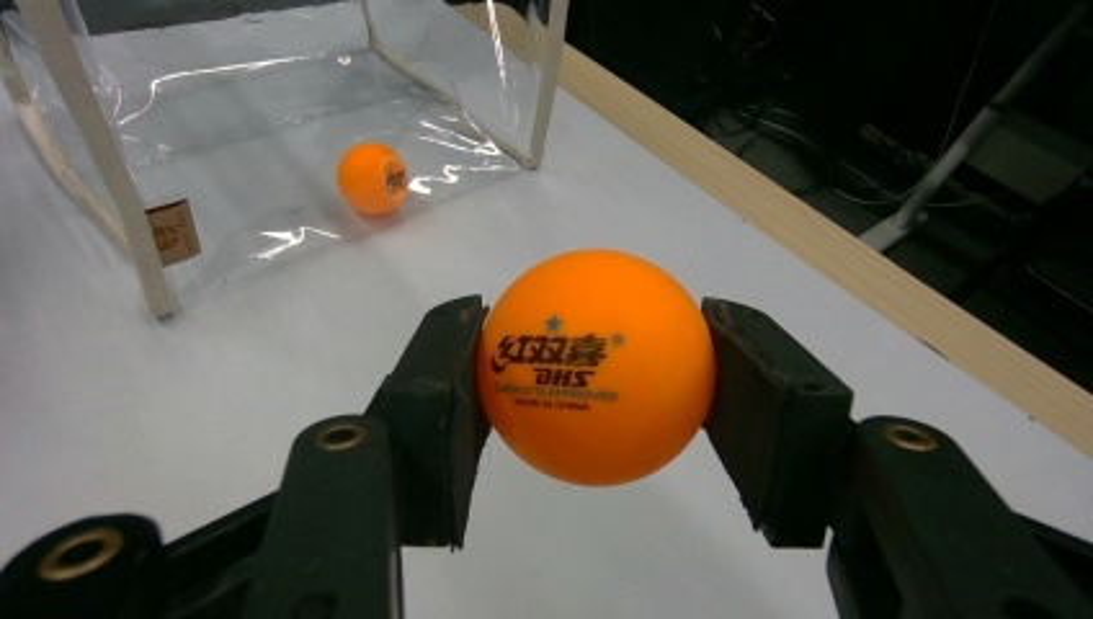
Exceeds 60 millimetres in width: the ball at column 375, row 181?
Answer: No
